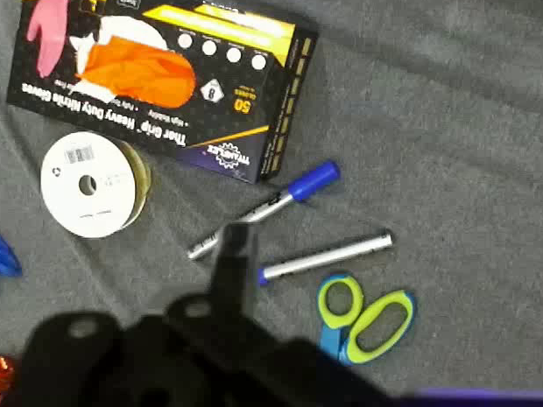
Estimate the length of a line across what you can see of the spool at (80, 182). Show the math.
Real size: about 10.6 cm
Opposite edges: (41, 169), (144, 203)
Size in pixels = sqrt((144 - 41)^2 + (203 - 169)^2) = 108 px
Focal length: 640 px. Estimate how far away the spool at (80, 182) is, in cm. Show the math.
Depth = focal length * real size / size in pixels = 640 * 10.6 / 108 = 62.8 cm
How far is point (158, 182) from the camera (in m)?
0.605
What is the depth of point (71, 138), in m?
0.600
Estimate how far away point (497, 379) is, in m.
0.558
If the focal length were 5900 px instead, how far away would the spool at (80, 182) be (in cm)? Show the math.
Depth = focal length * real size / size in pixels = 5900 * 10.6 / 108 = 579.1 cm
